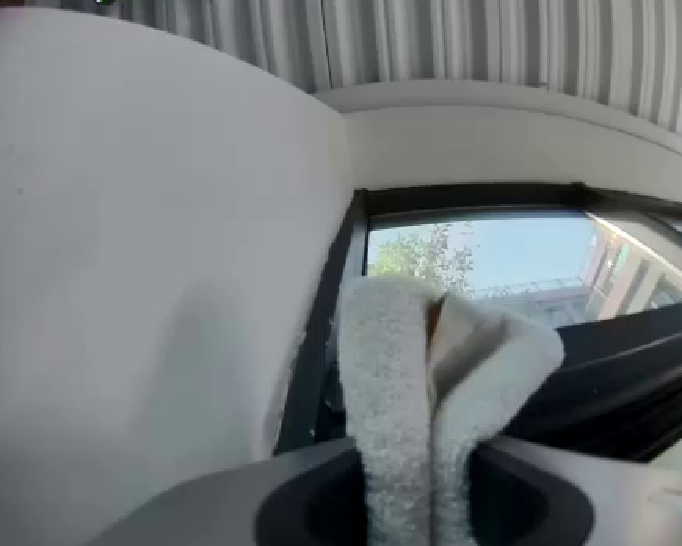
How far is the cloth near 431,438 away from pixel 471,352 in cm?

3.9 cm.

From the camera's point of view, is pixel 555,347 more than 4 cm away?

Yes.

